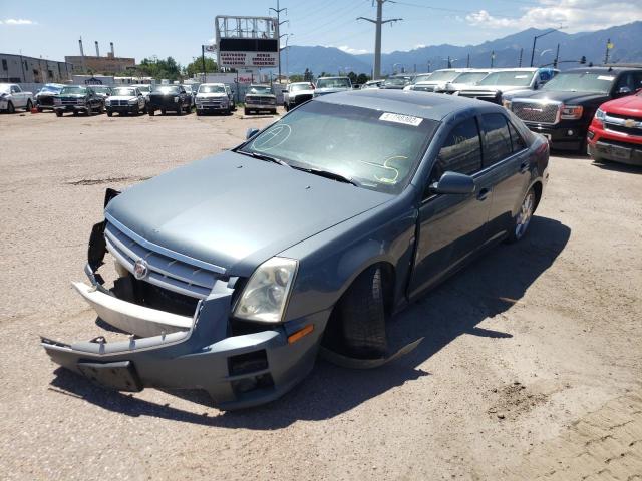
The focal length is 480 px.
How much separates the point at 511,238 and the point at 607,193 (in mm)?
3615

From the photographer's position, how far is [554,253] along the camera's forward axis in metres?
5.29

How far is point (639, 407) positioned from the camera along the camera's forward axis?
9.32 feet

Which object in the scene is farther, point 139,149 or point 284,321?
point 139,149

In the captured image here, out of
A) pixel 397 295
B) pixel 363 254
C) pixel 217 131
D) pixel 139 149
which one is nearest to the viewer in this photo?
pixel 363 254

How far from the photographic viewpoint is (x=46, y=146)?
12297mm

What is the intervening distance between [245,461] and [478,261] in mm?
3462

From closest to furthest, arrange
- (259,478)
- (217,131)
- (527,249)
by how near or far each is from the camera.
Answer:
1. (259,478)
2. (527,249)
3. (217,131)

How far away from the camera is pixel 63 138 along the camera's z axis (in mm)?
14258

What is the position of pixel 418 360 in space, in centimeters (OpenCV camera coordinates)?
(66, 80, 324)

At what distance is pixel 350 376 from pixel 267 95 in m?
24.5

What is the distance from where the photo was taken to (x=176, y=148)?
11977mm

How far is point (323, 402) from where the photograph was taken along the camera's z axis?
9.08 feet

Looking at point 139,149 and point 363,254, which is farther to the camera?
point 139,149

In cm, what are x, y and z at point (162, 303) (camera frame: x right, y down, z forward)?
(-93, 37, 281)

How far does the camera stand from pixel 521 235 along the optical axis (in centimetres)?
559

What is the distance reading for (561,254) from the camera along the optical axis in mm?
5270

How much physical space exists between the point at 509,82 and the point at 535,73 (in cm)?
81

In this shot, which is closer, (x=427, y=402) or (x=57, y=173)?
(x=427, y=402)

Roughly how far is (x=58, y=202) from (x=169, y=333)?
5.11m

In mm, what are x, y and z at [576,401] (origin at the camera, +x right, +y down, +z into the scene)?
(1530, 965, 2891)

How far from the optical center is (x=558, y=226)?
6.15 m

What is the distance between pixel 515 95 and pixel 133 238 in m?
11.7
